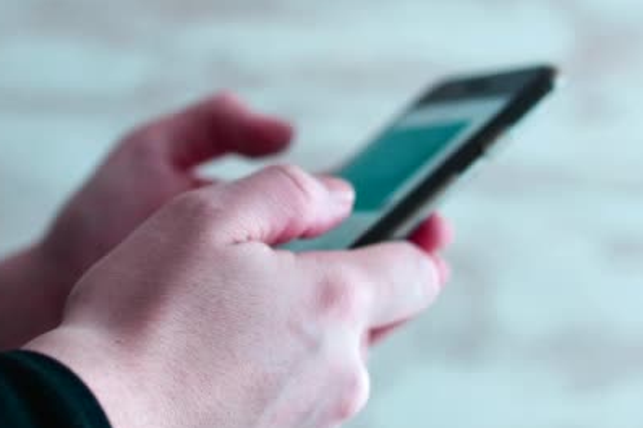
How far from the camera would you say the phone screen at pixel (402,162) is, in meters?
0.514 m
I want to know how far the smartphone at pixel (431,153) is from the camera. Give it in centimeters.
50.4 cm
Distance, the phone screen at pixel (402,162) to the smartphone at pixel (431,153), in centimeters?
1.4 cm
